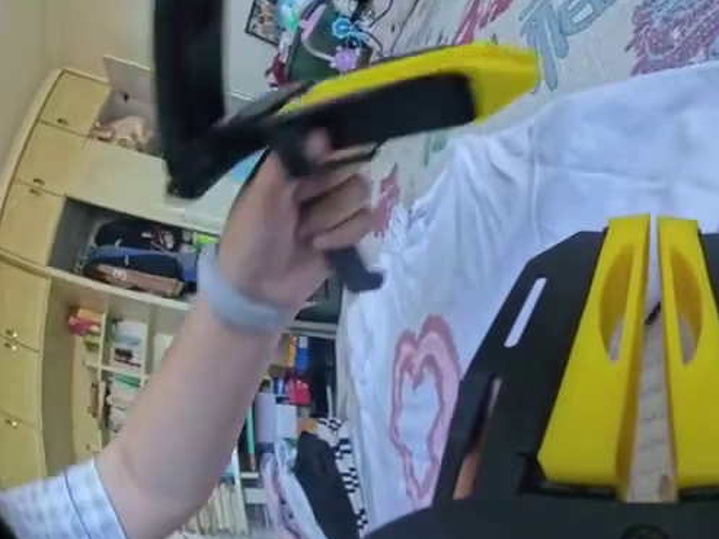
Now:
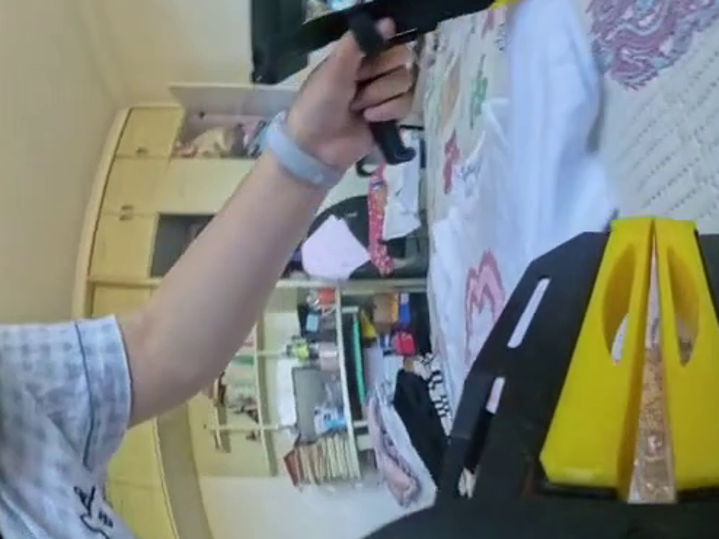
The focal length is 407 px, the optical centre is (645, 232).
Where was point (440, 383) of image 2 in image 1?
[348, 454]
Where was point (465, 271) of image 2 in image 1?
[396, 333]
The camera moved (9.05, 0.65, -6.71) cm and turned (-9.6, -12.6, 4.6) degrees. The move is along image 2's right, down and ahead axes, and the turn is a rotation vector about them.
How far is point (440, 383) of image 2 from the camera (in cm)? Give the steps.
Match in image 1: (348, 454)
Lens distortion: too large to triangulate
Depth ≈ 93.4 cm
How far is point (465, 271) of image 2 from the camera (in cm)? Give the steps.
Match in image 1: (396, 333)
Lens distortion: too large to triangulate
Depth ≈ 71.0 cm
